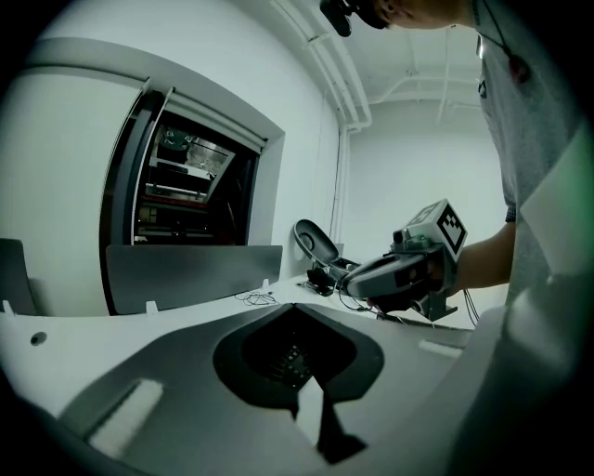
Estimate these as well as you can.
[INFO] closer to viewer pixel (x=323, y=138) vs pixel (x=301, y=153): pixel (x=301, y=153)
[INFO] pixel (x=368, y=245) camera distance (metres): 1.76
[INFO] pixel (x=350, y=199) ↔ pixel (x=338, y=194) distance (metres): 0.28
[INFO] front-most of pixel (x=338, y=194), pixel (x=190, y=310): pixel (x=190, y=310)
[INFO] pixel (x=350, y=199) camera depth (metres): 1.93
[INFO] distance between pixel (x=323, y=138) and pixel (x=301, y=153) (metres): 0.58
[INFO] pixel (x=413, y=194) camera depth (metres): 1.45
